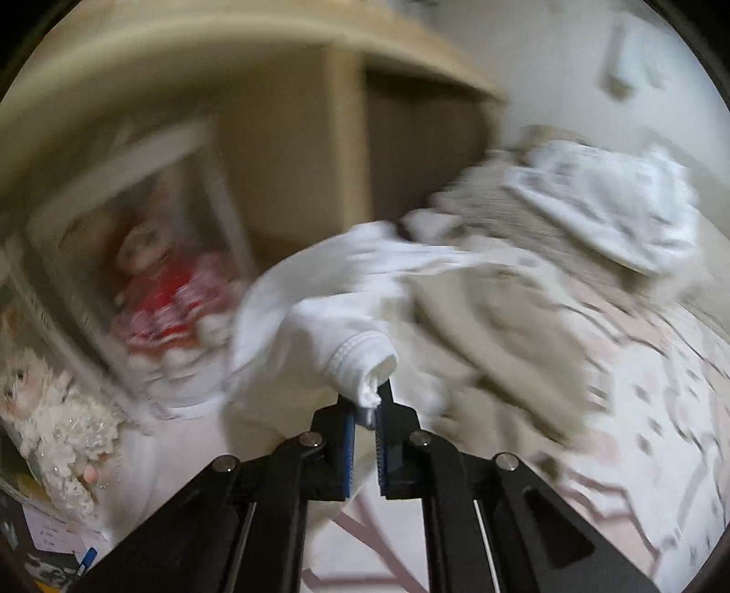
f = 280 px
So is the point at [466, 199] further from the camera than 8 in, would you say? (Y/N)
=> Y
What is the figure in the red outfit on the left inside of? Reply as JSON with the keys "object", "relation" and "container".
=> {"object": "doll in red outfit", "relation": "inside", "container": "clear display box"}
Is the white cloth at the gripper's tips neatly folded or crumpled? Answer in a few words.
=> Crumpled
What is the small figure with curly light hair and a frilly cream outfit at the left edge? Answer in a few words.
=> A doll
